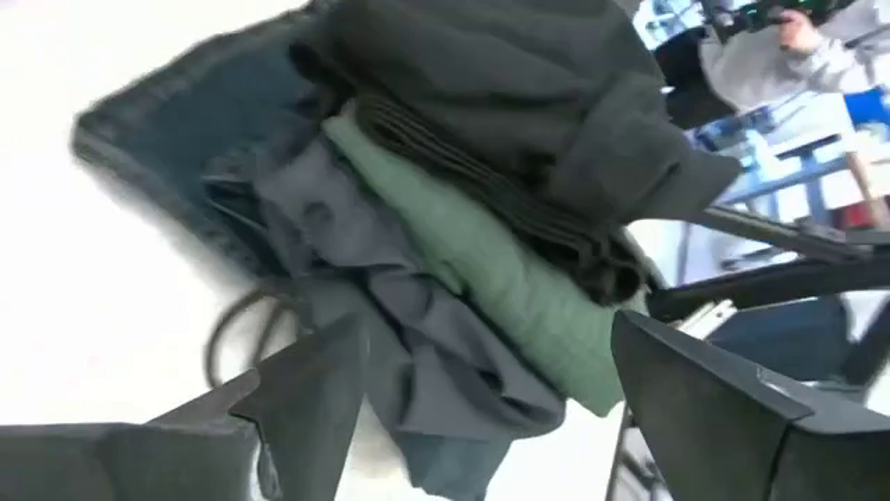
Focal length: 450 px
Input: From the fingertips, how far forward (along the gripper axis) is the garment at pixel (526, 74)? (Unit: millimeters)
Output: about 105 mm
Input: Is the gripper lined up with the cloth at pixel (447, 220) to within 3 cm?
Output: yes
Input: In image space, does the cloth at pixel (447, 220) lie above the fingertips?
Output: yes
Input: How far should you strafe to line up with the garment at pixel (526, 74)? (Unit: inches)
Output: 0.9 in to the right
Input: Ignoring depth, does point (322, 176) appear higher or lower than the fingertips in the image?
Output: higher
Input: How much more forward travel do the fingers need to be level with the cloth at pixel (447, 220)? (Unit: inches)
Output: about 3.9 in
